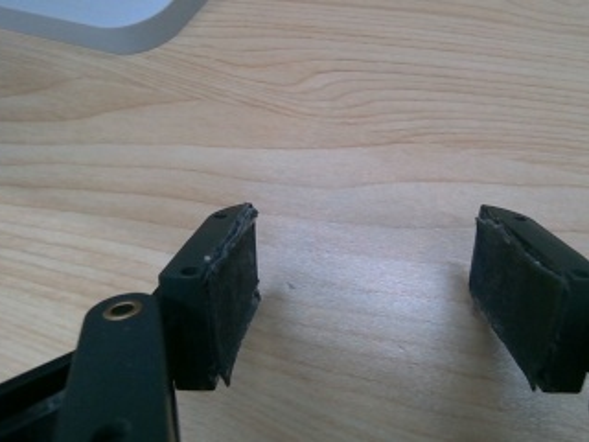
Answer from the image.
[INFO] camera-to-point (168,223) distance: 12.8 centimeters
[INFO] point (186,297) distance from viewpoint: 6.7 centimeters
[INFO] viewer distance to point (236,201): 12.9 centimeters
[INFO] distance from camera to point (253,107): 14.9 centimeters
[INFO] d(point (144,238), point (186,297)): 6.6 centimeters
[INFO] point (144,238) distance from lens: 12.6 centimeters
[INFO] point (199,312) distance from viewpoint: 6.8 centimeters
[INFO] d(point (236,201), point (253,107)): 4.1 centimeters
